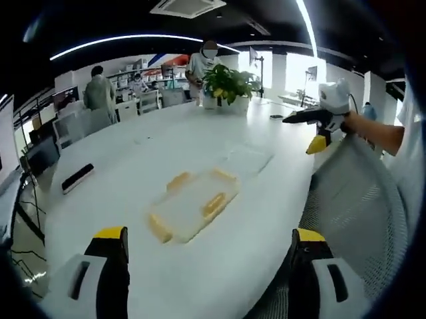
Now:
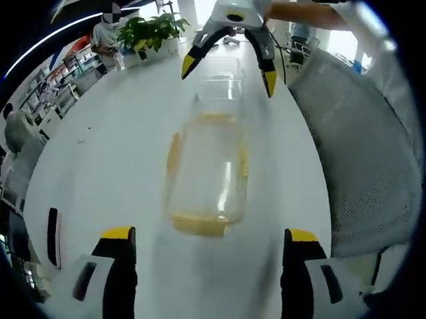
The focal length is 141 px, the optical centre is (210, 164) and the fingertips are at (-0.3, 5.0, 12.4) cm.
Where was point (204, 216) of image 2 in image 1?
[166, 227]
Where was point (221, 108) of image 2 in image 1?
[236, 173]
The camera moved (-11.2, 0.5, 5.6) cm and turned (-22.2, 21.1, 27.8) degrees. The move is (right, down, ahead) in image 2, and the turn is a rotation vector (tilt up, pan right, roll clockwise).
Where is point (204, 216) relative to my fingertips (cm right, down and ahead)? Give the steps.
In image 1: (166, 227)
Lens distortion: noticeable, but triangulation still works here
Corrected for the turn = (166, 227) rotated by (22.2, -21.1, -27.8) degrees = (136, 201)
Shift in x = 136 - 204 = -68 px
Pixels from centre = 136 - 210 = -74 px
Depth = (focal length × move right - pixels from centre × move ahead) / shift = (141 × (-11.2) - (-74) × 5.6) / (-68) = (-1579.2 - (-414.4)) / (-68) = -1164.8 / (-68) = 17.1 cm
Right of the camera ≈ -0.8 cm
Down from the camera ≈ 6.7 cm
From the fingertips = (right, down, depth) - fingertips = (-0.8, 6.7, 17.1) - (-0.3, 5.0, 12.4) = (-0.5, 1.7, 4.7) cm
Between the fingers? no
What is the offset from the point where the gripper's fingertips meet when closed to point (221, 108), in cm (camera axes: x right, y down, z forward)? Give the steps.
In image 1: (236, 173)
Lens distortion: small
Corrected for the turn = (236, 173) rotated by (22.2, -21.1, -27.8) degrees = (172, 117)
Shift in x = 172 - 221 = -49 px
Pixels from centre = 172 - 210 = -38 px
Depth = (focal length × move right - pixels from centre × move ahead) / shift = (141 × (-11.2) - (-38) × 5.6) / (-49) = (-1579.2 - (-212.8)) / (-49) = -1366.4 / (-49) = 27.9 cm
Right of the camera ≈ 2.3 cm
Down from the camera ≈ -11.7 cm
From the fingertips = (right, down, depth) - fingertips = (2.3, -11.7, 27.9) - (-0.3, 5.0, 12.4) = (2.6, -16.7, 15.5) cm
Between the fingers? no
